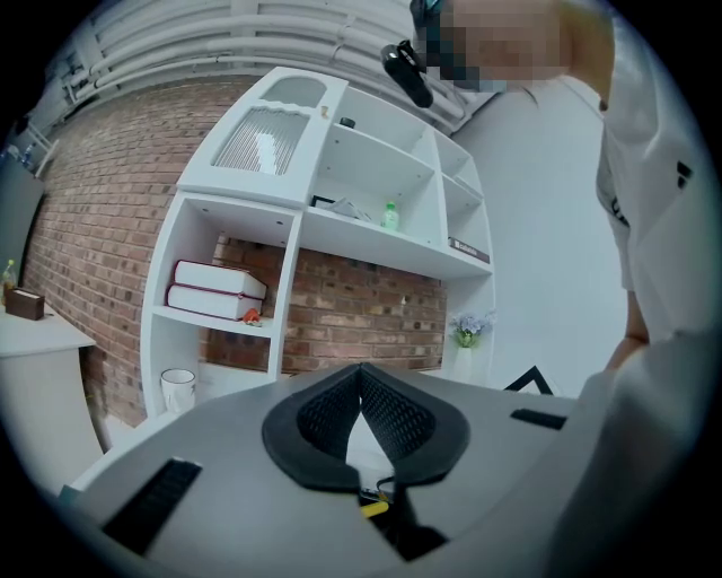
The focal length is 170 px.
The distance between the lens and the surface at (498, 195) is 84.2 cm.
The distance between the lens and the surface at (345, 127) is 40.8 cm.
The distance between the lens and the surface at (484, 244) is 60.2 cm.
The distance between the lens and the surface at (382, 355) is 69.1 cm.
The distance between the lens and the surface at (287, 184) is 30.8 cm.
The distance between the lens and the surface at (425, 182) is 56.8 cm.
